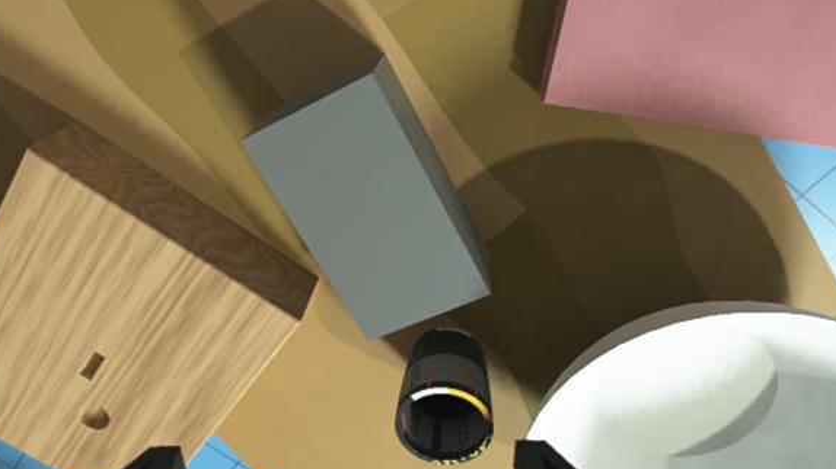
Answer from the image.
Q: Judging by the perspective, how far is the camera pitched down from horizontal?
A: 63°.
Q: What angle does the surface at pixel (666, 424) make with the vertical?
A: 90°.
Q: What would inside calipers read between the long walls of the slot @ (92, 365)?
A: 0.004 m.
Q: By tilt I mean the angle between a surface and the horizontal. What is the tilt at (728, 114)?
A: 0°.
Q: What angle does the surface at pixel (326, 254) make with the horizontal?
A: 0°.
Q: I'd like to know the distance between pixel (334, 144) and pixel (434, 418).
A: 0.104 m.
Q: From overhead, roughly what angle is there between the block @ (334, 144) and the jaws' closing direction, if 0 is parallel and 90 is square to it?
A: 63°.
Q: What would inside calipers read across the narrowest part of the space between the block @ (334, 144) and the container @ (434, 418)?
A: 0.018 m.
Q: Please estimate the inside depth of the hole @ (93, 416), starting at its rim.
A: 0.003 m.
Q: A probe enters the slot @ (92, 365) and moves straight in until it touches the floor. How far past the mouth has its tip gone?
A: 0.003 m.
